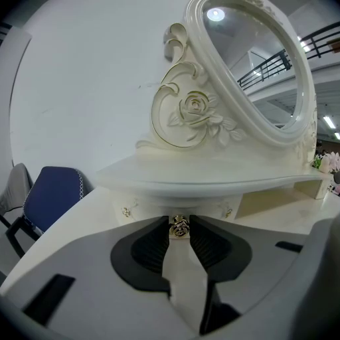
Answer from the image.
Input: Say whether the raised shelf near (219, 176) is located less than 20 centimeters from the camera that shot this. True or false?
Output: true
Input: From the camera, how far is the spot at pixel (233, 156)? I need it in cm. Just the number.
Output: 20.3
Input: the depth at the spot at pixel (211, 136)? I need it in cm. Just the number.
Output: 19.1
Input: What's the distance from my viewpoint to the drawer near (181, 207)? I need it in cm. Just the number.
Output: 10.4
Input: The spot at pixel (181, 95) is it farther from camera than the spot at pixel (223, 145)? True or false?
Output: false
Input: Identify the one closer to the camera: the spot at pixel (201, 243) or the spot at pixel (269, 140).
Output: spot at pixel (201, 243)
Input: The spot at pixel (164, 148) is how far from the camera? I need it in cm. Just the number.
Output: 19.7
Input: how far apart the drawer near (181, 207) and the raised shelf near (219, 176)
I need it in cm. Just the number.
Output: 5.2
